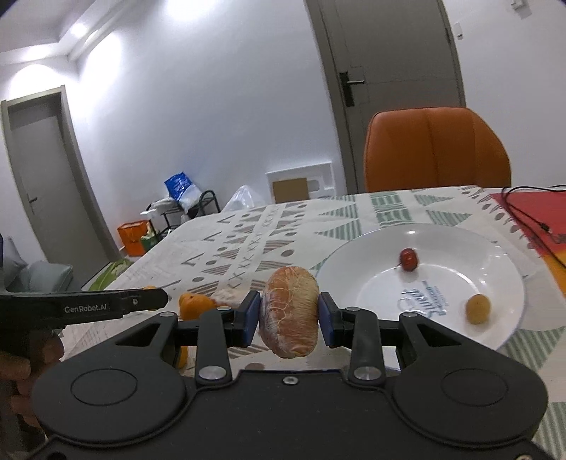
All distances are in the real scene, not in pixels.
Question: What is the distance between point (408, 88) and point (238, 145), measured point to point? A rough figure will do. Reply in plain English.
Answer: The 3D distance between point (408, 88) and point (238, 145) comes to 1.2 m.

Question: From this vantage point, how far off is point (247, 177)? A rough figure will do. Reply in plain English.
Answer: From the lens, point (247, 177) is about 1.9 m away.

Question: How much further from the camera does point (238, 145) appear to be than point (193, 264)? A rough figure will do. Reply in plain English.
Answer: The difference in camera distance, point (238, 145) minus point (193, 264), is 1.4 m.

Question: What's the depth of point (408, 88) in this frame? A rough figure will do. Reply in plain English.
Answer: The distance from the camera to point (408, 88) is 1.3 m.

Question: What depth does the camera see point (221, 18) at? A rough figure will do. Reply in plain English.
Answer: Point (221, 18) is at a depth of 1.3 m.

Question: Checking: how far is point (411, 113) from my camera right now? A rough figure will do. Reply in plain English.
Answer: Looking through the camera, point (411, 113) is about 0.7 m away.

